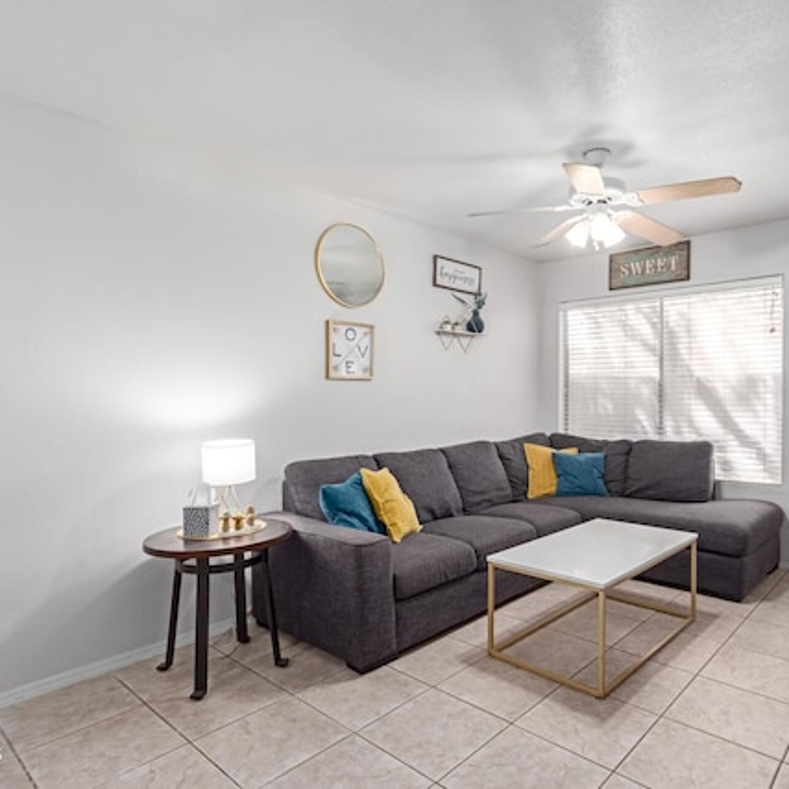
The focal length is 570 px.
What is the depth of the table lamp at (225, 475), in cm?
264.6
